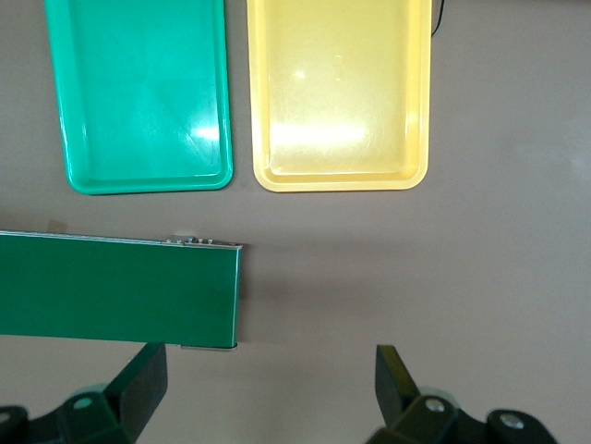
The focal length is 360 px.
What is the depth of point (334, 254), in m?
0.583
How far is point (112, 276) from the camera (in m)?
0.512
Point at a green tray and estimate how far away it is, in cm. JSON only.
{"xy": [140, 69], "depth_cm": 54.0}
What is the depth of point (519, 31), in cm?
54.2
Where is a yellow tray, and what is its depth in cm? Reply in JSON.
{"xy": [339, 67], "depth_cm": 54.3}
